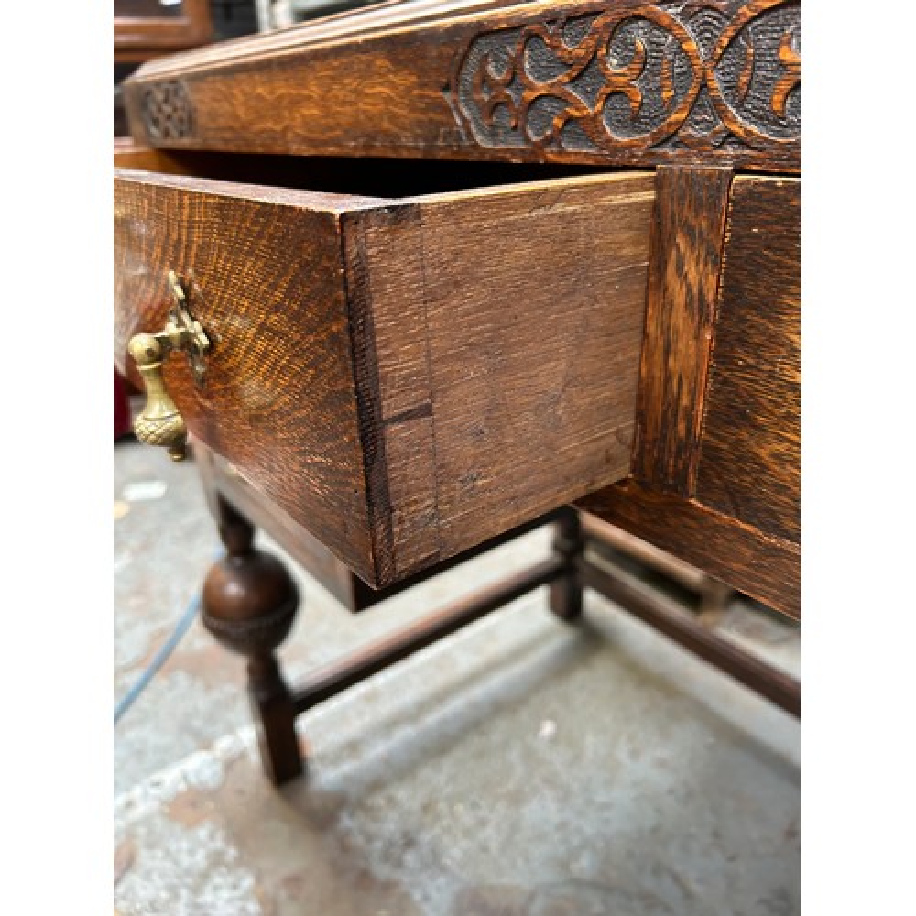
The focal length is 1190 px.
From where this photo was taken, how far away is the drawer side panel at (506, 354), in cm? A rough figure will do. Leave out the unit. 52
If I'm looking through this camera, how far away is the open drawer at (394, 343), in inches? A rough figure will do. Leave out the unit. 19
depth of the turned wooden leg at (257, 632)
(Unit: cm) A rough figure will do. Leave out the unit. 110
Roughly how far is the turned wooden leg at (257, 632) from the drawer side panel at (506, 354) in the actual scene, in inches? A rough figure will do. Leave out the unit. 25
